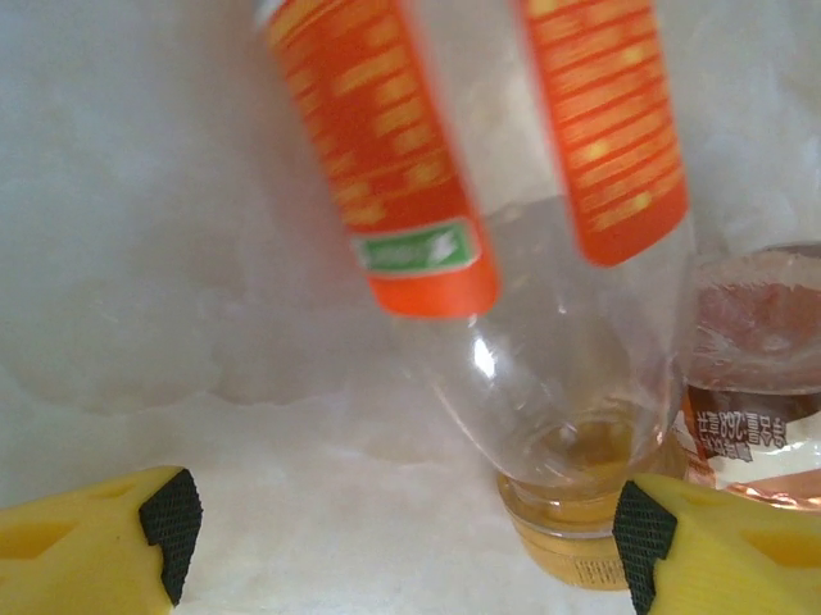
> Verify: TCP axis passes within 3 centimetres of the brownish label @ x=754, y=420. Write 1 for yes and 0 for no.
0
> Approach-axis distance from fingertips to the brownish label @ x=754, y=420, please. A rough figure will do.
1 centimetre.
